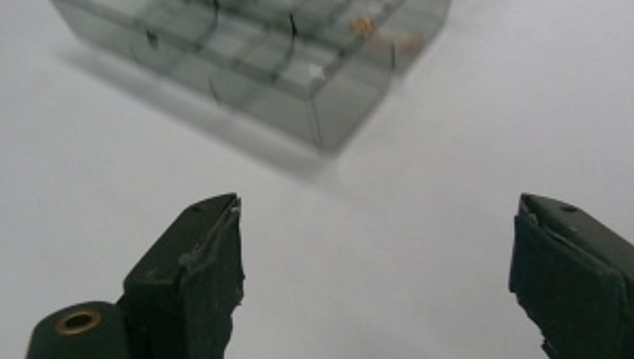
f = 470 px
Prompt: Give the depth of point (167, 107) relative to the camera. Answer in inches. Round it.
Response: 10 inches

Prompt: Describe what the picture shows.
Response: Two dark, worn gripper fingers are held apart over a plain whitish surface, with a blurry transparent divided container at the top of the view.

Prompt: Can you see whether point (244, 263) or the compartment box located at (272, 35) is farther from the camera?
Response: the compartment box located at (272, 35)

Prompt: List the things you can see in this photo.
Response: A clear plastic box with dividers, a small orange-brown item in it, a pale surface and two dark gripper fingers.

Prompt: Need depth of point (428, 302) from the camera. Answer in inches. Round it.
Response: 7 inches

